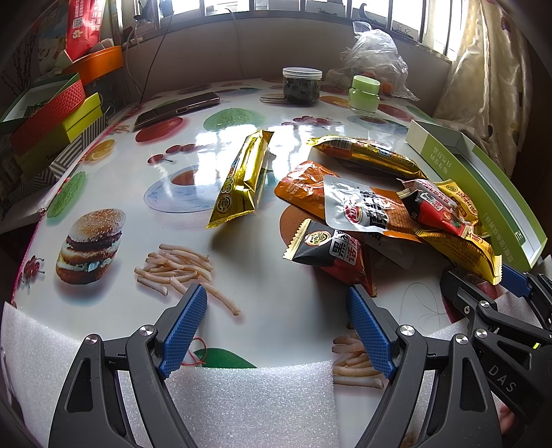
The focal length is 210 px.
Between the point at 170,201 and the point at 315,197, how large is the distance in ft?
0.394

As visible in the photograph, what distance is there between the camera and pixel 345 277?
11.3 centimetres

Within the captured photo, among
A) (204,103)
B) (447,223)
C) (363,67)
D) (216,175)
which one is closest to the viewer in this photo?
(447,223)

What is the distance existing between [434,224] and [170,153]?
26.8 centimetres

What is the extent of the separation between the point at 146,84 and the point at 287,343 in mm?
684

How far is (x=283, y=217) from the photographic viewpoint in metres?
0.154

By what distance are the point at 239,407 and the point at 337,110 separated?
1.257 feet

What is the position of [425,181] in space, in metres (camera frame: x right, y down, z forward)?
(0.139, -0.046, 0.155)

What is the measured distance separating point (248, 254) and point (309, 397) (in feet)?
0.305

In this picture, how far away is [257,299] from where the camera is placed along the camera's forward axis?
0.118m

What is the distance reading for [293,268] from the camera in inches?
5.10

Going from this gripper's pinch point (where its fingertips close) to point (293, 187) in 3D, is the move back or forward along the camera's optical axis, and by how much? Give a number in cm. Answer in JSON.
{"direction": "forward", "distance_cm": 3.4}

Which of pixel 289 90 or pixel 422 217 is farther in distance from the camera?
pixel 289 90

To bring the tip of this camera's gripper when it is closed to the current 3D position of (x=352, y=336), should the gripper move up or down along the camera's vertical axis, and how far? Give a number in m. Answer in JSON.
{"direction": "down", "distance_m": 0.024}

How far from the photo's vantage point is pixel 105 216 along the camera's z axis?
0.157m

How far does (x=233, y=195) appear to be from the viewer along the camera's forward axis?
14.0 centimetres

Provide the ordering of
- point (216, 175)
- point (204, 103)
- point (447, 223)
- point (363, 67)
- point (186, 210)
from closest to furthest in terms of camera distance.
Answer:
1. point (447, 223)
2. point (186, 210)
3. point (216, 175)
4. point (204, 103)
5. point (363, 67)

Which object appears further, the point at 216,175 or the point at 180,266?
the point at 216,175

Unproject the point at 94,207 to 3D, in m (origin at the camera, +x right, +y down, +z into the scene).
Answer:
(-0.191, -0.025, 0.165)

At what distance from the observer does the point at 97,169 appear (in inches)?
8.37

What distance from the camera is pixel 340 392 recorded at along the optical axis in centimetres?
8.3

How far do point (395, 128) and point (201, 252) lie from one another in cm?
33.6

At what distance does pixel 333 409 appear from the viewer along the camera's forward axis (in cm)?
7.4

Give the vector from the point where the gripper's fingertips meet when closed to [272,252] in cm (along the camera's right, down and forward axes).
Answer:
(-0.1, -2.1, 0.6)

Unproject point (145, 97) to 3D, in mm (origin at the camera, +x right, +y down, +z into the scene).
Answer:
(-372, -389, 438)

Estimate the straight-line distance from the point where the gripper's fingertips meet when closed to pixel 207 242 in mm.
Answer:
54
